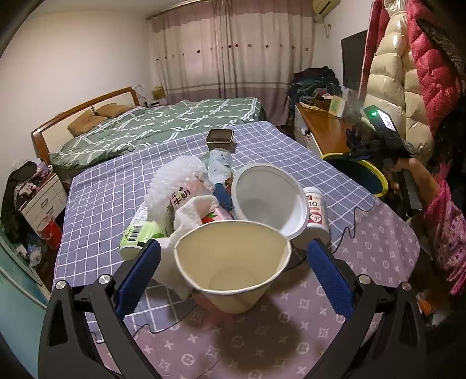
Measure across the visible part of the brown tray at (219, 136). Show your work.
Actual size ~ 7.3 cm
Edge pixels: (205, 140), (233, 139)
Size in the image = sqrt((233 - 205)**2 + (140 - 139)**2) = 28 px
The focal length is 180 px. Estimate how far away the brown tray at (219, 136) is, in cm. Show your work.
Distance = focal length * actual size / size in the image = 180 * 7.3 / 28 = 46.9 cm
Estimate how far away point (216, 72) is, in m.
2.58
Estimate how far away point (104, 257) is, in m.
0.21
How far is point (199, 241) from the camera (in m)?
0.14
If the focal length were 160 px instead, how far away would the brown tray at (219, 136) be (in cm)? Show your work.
Distance = focal length * actual size / size in the image = 160 * 7.3 / 28 = 41.7 cm
